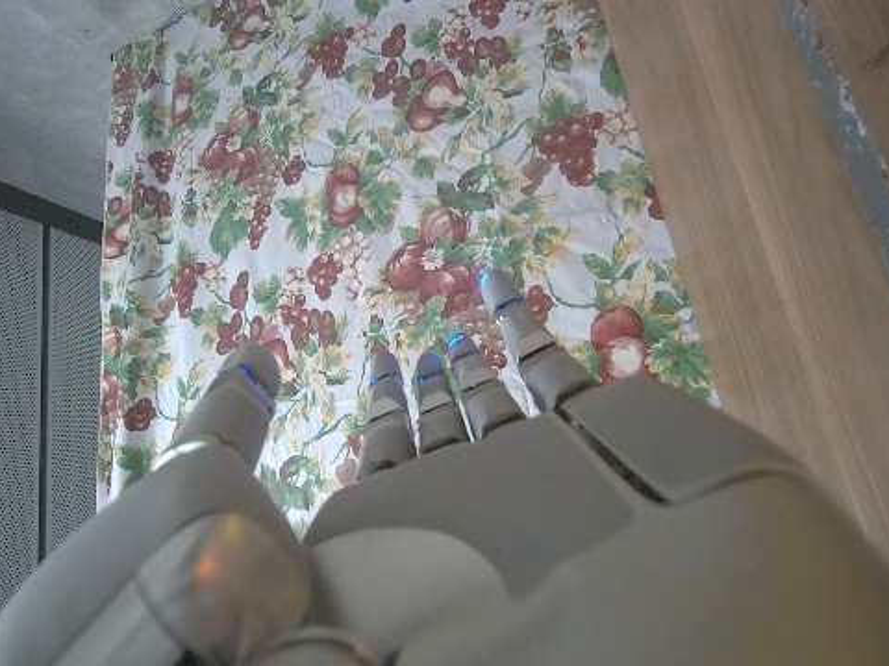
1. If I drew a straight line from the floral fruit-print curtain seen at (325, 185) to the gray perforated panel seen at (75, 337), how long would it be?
about 46.5 inches
